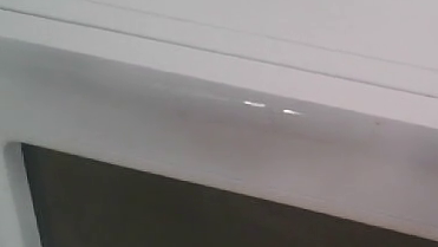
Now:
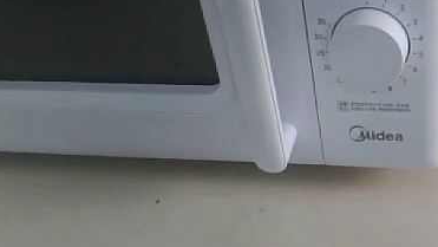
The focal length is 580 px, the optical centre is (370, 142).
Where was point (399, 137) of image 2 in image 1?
out of view
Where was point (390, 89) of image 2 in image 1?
out of view
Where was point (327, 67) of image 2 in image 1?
out of view
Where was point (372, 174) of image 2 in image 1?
out of view
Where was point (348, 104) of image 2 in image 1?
out of view
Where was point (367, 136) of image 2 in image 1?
out of view
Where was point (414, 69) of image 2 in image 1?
out of view
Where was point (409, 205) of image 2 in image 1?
out of view
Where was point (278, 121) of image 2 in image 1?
out of view
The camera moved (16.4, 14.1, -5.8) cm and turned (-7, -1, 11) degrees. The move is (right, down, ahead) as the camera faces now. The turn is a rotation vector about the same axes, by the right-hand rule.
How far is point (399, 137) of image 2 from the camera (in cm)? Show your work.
Same point in image 1: out of view, so can't triangulate
Estimated depth ≈ 37.5 cm
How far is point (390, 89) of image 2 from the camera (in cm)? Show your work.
Same point in image 1: out of view, so can't triangulate
Estimated depth ≈ 35.3 cm
